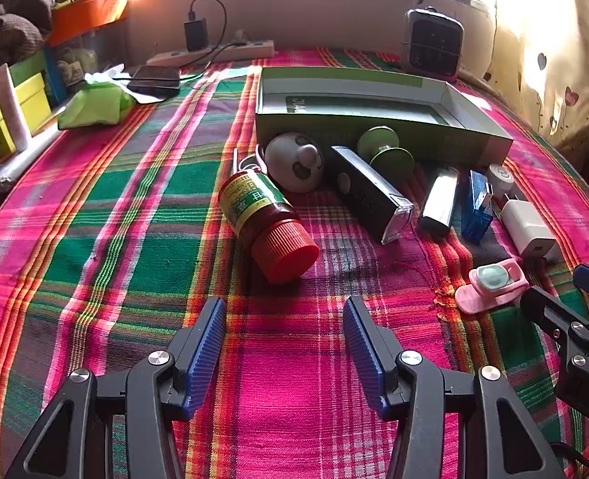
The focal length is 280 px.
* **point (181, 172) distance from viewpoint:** 19.6 cm.
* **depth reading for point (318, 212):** 16.9 cm.
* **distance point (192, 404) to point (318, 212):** 12.9 cm.
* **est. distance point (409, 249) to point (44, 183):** 32.4 cm.
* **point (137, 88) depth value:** 28.0 cm.
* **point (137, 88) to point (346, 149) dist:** 29.0 cm.
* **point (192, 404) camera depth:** 6.5 cm.
